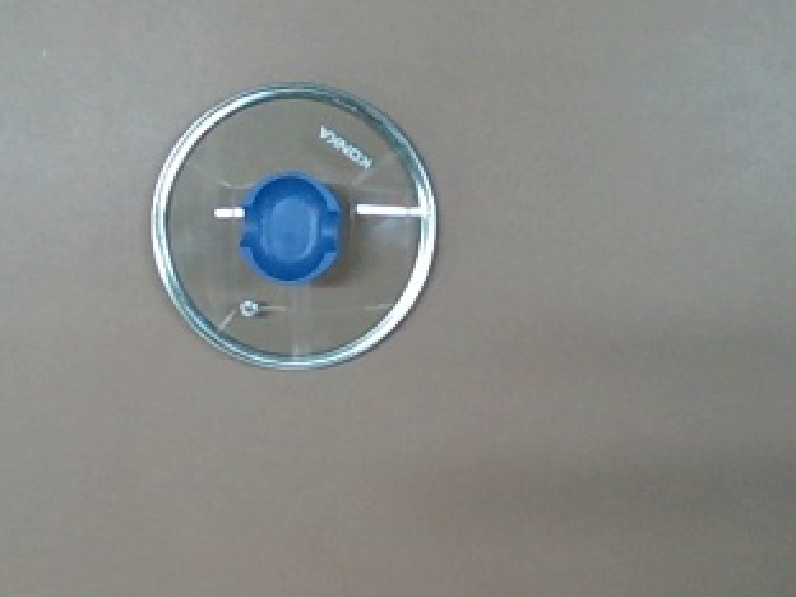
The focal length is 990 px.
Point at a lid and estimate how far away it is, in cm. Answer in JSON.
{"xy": [297, 230], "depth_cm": 54.6}
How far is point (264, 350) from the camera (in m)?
0.623
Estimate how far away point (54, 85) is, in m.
0.598
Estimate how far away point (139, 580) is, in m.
0.656
